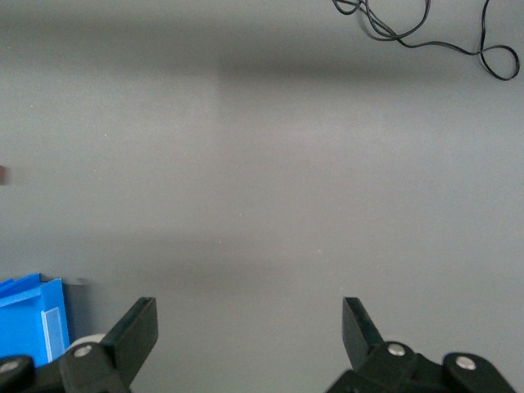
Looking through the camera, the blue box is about 59.1 centimeters away.
